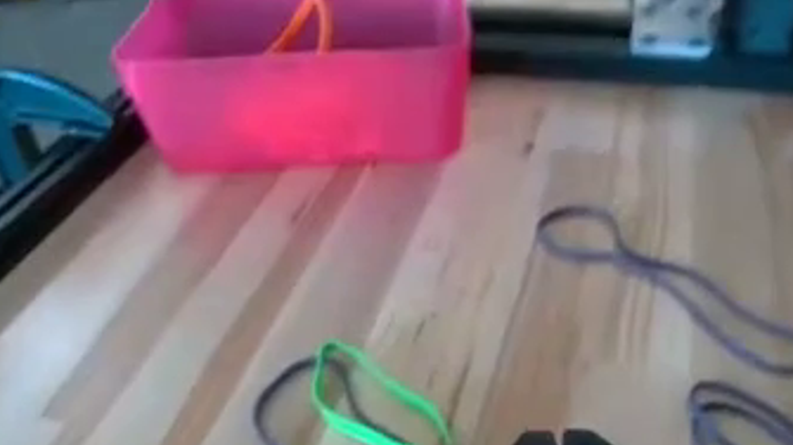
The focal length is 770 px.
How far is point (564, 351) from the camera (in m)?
0.318
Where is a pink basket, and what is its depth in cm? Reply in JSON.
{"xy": [245, 107], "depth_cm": 39.8}
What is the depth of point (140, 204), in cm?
40.5
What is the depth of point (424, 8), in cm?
47.5
